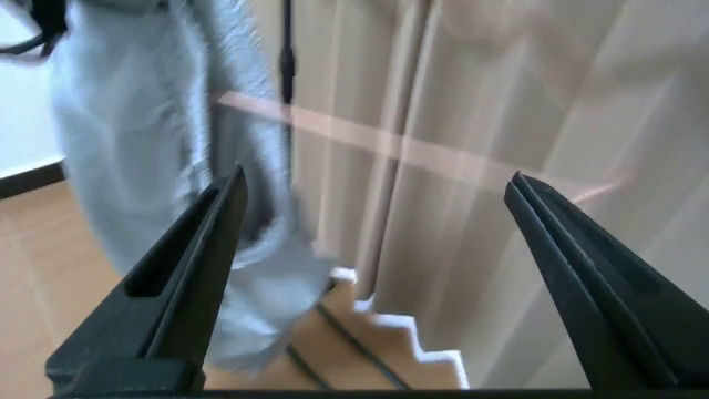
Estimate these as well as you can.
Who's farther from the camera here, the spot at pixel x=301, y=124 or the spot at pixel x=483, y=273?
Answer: The spot at pixel x=301, y=124
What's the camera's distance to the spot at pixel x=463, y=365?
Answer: 0.86 metres
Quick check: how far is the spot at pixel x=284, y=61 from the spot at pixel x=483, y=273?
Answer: 0.64 metres
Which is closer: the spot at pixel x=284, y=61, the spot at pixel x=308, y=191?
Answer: The spot at pixel x=284, y=61
